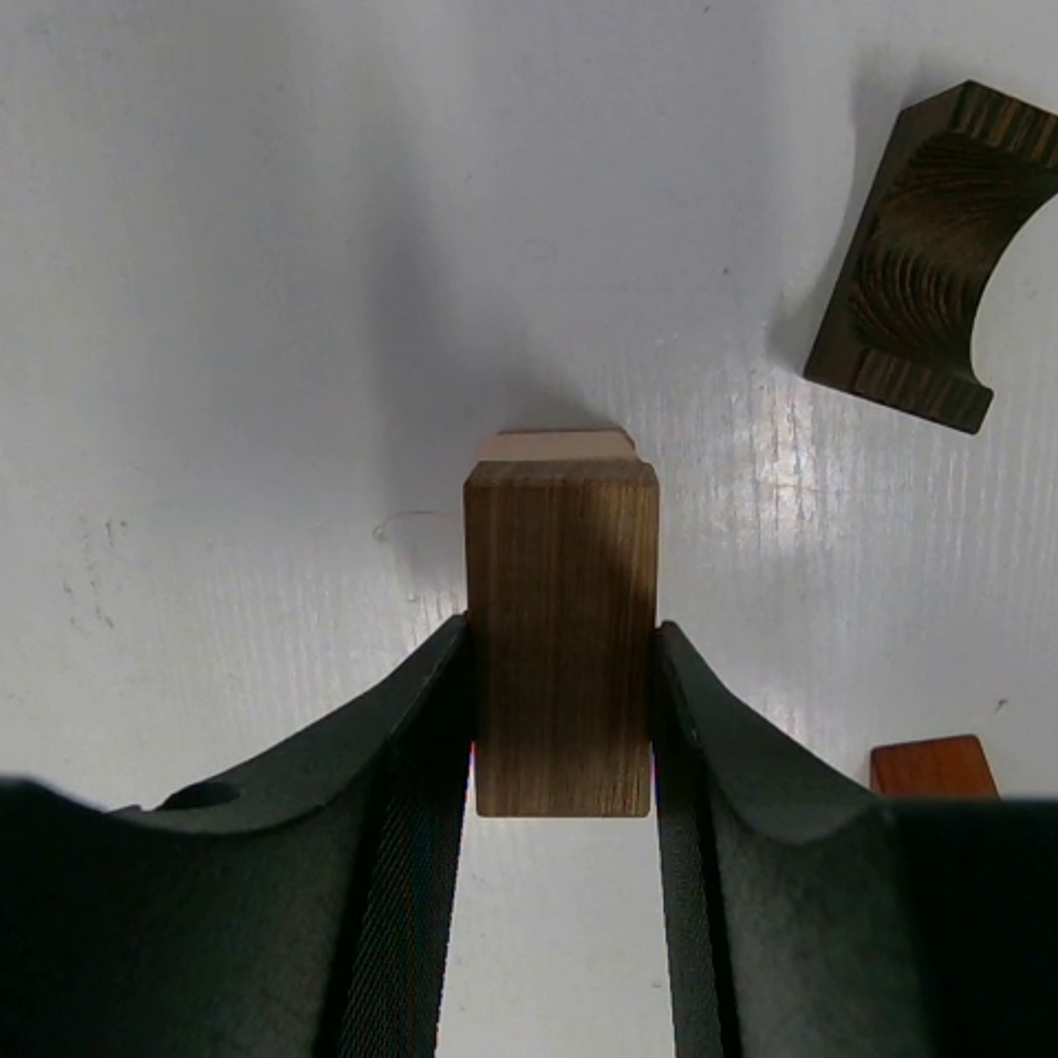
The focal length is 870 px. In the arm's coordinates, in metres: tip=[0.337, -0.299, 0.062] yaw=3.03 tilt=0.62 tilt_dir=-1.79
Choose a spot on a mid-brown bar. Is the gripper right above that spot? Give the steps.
Mid-brown bar: pixel (560, 585)
Spot straight below the gripper: (564, 637)
Gap right in the image ~ 0.000 m
Gap up in the image ~ 0.013 m
Image right, in the arm's axes = (cos(yaw), sin(yaw)) = (cos(3.03), sin(3.03)) = (-0.994, 0.111)
Image up, in the arm's axes = (-sin(yaw), cos(yaw)) = (-0.111, -0.994)
Move = gap right * image right + gap up * image up = 0.000 * (-0.994, 0.111) + 0.013 * (-0.111, -0.994) = (-0.001, -0.013) m
Target = tip + move = (0.337, -0.299) + (-0.001, -0.013) = (0.336, -0.312) m
Length of the move = sqrt((-0.001)**2 + (-0.013)**2) = 0.013 m
Lined up (within 0.02 m)? 0.013 < 0.02, so yes
